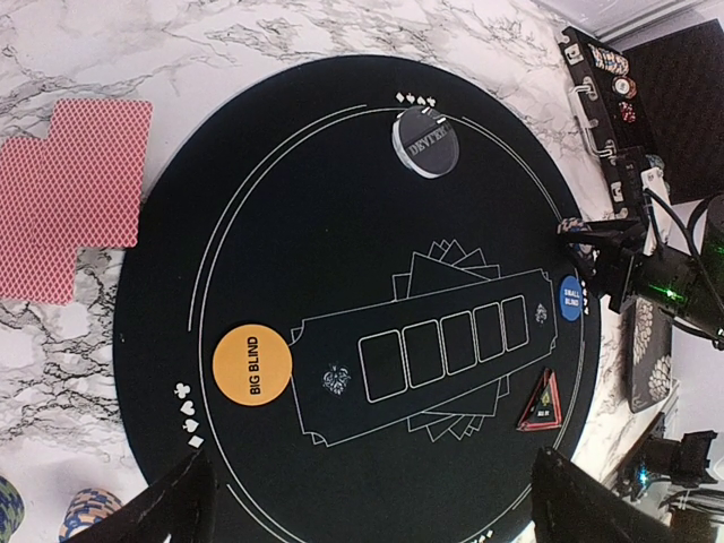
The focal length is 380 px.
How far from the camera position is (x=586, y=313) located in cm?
39.4

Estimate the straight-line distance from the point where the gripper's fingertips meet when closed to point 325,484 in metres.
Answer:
0.168

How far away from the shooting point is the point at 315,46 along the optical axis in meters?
0.256

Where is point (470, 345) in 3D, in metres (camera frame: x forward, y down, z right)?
(0.301, 0.054, 0.082)

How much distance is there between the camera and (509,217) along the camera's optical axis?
1.105 feet

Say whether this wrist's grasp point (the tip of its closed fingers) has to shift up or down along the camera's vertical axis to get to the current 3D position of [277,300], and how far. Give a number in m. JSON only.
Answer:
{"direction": "up", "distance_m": 0.040}

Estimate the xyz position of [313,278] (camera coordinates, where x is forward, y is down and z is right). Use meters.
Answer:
(0.242, 0.000, -0.035)

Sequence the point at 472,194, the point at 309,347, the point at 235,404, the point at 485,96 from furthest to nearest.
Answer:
the point at 485,96 > the point at 472,194 > the point at 309,347 > the point at 235,404

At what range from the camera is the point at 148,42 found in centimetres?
19.5

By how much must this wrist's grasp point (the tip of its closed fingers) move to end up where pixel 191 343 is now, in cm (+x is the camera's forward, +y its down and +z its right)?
(11.0, -1.6, -10.3)

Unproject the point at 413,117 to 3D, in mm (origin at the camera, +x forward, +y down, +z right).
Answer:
(283, -128, 35)

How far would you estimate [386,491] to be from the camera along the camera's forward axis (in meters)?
0.255

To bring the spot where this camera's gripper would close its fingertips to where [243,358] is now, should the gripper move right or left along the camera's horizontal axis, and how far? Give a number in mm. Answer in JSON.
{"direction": "left", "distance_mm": 75}

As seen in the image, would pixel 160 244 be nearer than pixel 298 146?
Yes

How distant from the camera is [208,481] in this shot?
3.56 inches

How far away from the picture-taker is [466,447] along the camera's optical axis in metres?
0.294

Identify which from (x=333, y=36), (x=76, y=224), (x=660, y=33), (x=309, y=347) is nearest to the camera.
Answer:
(x=76, y=224)

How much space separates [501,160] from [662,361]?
47.7 cm

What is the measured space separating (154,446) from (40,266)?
12.0 centimetres

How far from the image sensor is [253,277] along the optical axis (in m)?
0.223

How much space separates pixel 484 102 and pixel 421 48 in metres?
0.082

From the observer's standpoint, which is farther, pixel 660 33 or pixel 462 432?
pixel 660 33

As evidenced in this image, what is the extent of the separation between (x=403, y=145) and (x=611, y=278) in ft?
0.721

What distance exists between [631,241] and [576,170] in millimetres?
164

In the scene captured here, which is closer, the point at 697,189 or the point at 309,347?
the point at 309,347

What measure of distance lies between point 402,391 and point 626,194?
25.8 centimetres

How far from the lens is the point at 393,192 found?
275mm
